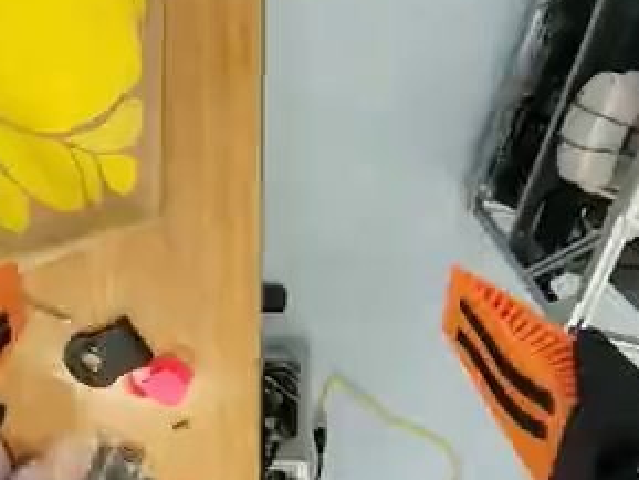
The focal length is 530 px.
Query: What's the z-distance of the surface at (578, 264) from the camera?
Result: 79.9 centimetres
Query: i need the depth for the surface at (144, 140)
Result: 48.6 centimetres
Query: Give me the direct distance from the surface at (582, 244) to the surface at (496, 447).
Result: 100.0 centimetres
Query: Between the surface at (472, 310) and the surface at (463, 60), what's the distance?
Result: 108.1 centimetres
